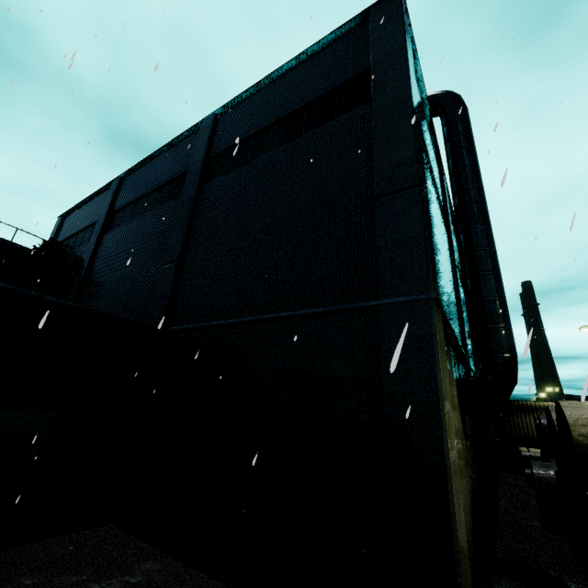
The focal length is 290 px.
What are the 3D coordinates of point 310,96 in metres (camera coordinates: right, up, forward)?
(0.54, 6.59, 9.83)

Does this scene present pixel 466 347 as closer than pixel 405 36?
No

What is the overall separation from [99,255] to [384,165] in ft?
48.6

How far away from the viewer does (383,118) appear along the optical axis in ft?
24.1

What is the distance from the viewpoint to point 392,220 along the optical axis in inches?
243

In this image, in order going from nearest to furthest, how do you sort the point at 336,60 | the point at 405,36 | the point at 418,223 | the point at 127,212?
the point at 418,223 < the point at 405,36 < the point at 336,60 < the point at 127,212

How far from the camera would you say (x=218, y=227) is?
1009 centimetres

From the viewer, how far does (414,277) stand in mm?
5473

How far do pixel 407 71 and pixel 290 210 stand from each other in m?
4.53

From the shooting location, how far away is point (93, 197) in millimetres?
19391

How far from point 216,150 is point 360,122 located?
6656 mm

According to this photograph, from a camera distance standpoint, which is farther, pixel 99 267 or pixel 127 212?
pixel 127 212

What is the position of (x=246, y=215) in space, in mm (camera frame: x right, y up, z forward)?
(-1516, 2517, 9422)

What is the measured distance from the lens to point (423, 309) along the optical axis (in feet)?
17.0

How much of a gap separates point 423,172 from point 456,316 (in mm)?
6988

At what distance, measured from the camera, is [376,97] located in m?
7.75

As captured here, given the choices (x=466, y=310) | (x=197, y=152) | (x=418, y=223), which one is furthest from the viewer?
(x=466, y=310)

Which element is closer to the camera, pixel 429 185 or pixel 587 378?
pixel 587 378

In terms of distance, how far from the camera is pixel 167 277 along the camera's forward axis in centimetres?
1034

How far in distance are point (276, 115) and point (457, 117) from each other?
275 inches

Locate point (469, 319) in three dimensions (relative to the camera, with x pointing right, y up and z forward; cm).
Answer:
(1135, -164, 1906)

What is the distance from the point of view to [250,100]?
39.7 ft

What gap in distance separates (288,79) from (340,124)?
169 inches
